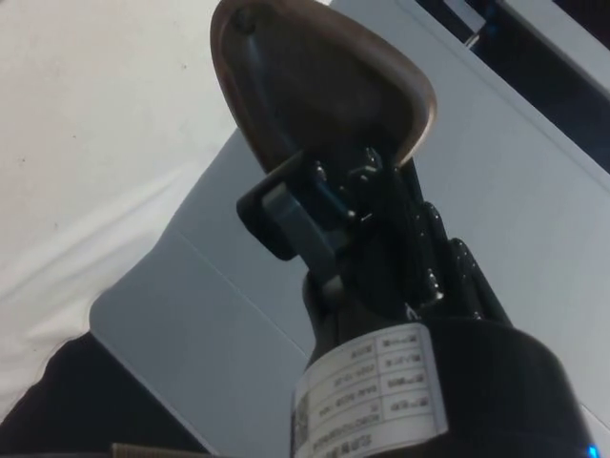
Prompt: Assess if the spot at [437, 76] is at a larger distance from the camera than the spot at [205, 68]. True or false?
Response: True

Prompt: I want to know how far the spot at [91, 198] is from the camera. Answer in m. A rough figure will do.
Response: 0.6

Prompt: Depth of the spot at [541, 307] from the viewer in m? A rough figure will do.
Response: 1.4

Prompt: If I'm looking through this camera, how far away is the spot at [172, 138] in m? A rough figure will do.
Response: 0.7

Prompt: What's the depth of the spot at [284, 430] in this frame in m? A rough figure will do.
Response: 1.6

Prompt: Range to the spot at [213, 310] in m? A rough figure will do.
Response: 1.6

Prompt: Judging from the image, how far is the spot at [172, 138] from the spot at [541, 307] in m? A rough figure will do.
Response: 1.0

